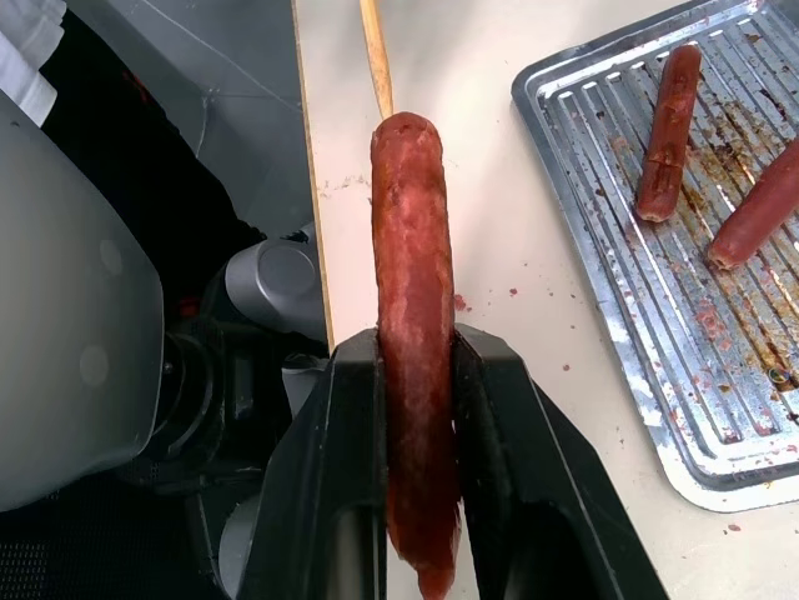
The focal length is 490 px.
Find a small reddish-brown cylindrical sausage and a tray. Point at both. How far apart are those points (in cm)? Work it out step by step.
Small reddish-brown cylindrical sausage: pixel (658, 188), depth ≈ 21.9 cm
Tray: pixel (705, 338), depth ≈ 20.5 cm
Gap across the image ≈ 6.8 cm
Depth gap = 21.9 − 20.5 = 1.4 cm
Total distance = √(gap across the image² + depth gap²) = √(6.8² + 1.4²) = 6.9 cm
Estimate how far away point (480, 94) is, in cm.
31.3
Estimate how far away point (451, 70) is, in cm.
33.1
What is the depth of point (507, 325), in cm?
24.9
